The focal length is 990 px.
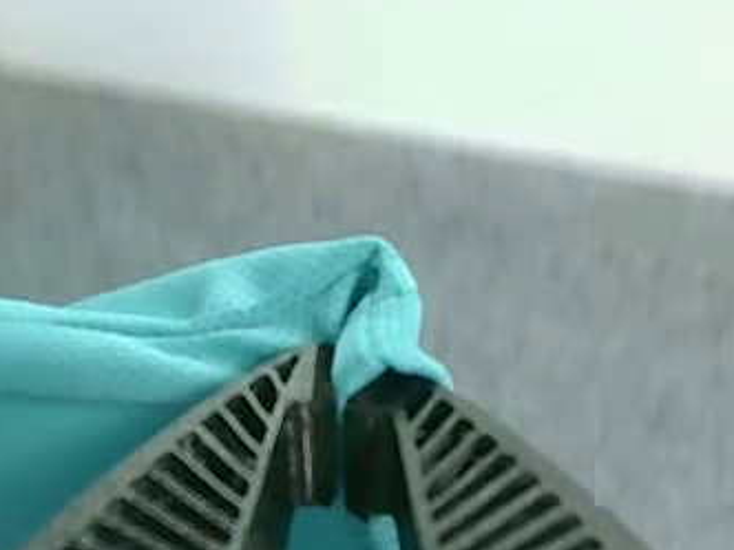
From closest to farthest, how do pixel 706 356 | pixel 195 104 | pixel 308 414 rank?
pixel 308 414, pixel 706 356, pixel 195 104

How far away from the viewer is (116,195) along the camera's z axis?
1.720 feet

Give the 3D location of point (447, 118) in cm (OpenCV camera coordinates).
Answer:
(4.4, -8.7, 54.7)

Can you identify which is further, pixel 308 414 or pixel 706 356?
pixel 706 356

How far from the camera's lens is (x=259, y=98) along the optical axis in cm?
56.8

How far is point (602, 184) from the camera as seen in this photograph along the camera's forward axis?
1.760 ft

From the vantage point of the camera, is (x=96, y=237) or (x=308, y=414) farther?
(x=96, y=237)

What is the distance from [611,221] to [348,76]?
0.16 m

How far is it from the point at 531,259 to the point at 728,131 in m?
0.13

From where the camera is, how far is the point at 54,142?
1.808ft

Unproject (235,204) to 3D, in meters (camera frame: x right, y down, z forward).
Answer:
(-0.067, -0.037, 0.522)

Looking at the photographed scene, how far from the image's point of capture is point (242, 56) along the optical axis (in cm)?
55.2

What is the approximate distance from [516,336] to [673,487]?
0.321ft

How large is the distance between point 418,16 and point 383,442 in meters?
0.42

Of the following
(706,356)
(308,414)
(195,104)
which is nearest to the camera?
(308,414)

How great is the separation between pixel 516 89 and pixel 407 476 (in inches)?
17.34

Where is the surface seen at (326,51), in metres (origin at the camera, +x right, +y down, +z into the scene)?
(-0.022, -0.121, 0.537)

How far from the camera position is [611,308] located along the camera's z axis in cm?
47.9

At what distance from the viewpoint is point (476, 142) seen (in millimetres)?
556

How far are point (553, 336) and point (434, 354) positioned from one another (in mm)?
58

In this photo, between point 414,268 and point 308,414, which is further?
point 414,268

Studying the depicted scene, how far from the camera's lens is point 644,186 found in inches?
21.10

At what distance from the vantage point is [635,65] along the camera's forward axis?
0.50 m
